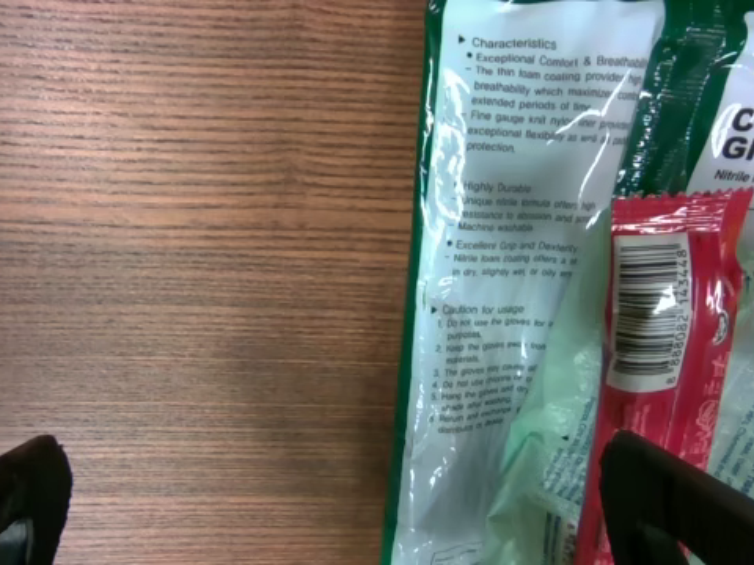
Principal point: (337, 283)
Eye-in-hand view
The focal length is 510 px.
Tell me the x, y and z of the red pack as seen from the camera, in cm, with x forward, y right, z up. [9.9, 6.6, 1.0]
Output the position of the package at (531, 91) relative to the camera: x, y, z in cm, axes x forward, y right, z up. [12.4, 4.8, 4.7]
